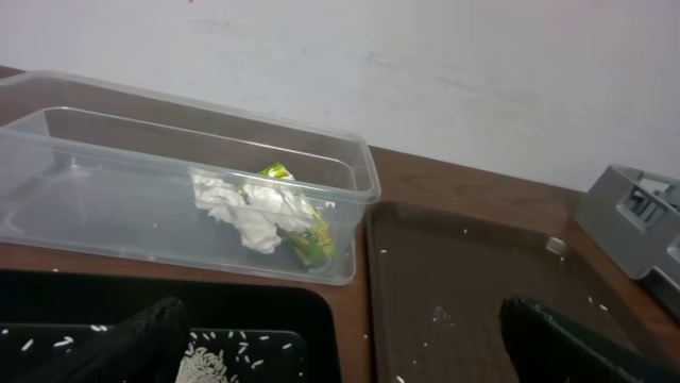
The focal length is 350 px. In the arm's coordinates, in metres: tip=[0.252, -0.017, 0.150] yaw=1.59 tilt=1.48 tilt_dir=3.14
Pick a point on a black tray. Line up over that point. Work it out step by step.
Black tray: at (53, 302)
Spot straight below the gripper: below the picture
Gap right in the picture ≈ -0.158 m
Gap up in the picture ≈ 0.090 m
Picture right, in the arm's axes = (cos(yaw), sin(yaw)) = (cos(1.59), sin(1.59)) = (-0.019, 1.000)
Picture up, in the arm's axes = (-sin(yaw), cos(yaw)) = (-1.000, -0.019)
Move = gap right × picture right + gap up × picture up = -0.158 × (-0.019, 1.000) + 0.090 × (-1.000, -0.019) = (-0.087, -0.160) m
Target = tip + move = (0.252, -0.017) + (-0.087, -0.160) = (0.165, -0.177) m
Distance to move = √((-0.087)² + (-0.160)²) = 0.182 m
Lined up already (within 0.02 m)? 0.182 ≥ 0.02, so no
